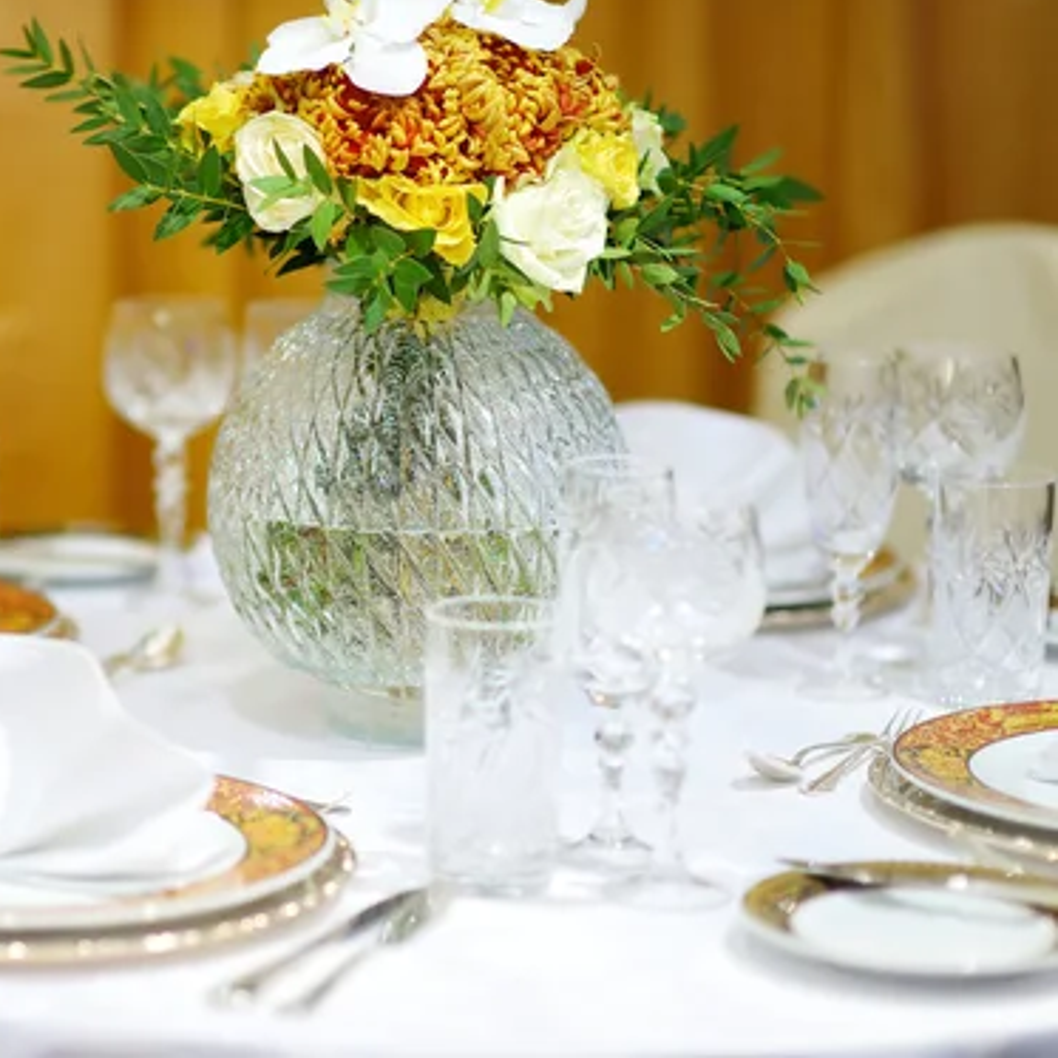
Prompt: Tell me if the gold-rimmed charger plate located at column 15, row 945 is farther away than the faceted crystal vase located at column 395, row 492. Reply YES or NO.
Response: NO

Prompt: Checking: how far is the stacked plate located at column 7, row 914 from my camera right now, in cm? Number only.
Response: 169.1

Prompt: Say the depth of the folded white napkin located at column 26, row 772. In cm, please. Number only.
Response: 180.5

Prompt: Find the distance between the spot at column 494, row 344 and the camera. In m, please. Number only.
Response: 2.076

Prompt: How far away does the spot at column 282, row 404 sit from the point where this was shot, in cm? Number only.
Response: 208.8

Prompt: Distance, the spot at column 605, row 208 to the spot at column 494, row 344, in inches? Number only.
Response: 4.2

